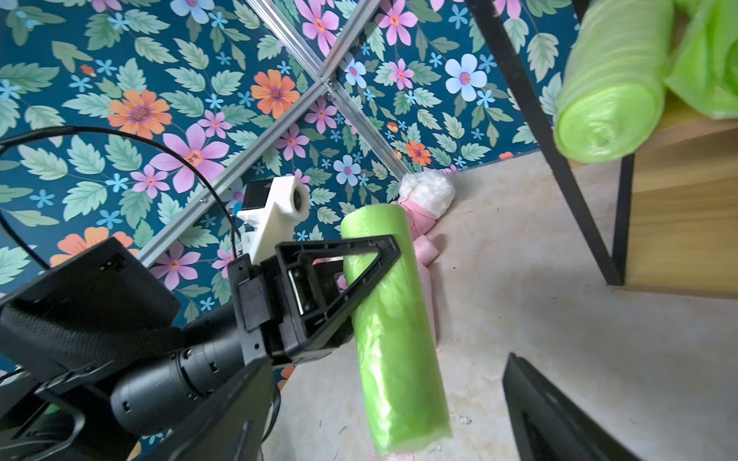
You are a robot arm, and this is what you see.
remaining end effector advance to the light green roll located at [398, 362]: 33 mm
the light green roll located at [398, 362] sideways correction: 9 mm right
